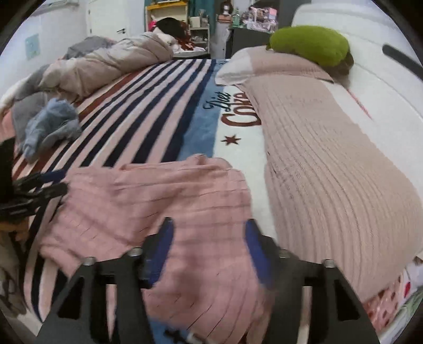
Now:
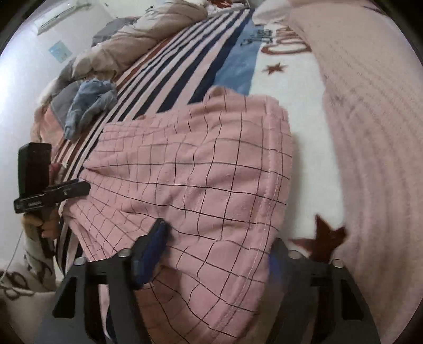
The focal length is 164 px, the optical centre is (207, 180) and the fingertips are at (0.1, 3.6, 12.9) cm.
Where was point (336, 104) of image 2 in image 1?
[274, 175]
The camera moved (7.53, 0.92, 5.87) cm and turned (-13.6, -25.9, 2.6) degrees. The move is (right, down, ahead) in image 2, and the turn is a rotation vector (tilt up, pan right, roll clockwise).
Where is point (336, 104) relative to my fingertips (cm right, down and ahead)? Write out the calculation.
Same point in image 1: (274, 175)
Lens distortion: too large to triangulate
Estimated depth ~ 10.9 cm
Right of the camera ~ 12.8 cm
Down from the camera ~ -7.5 cm
Offset = (right, down, depth) - fingertips = (12.8, -7.5, 10.9) - (0.1, 3.6, 12.9) = (12.7, -11.1, -2.0) cm
Is that point where the fingertips would close? no
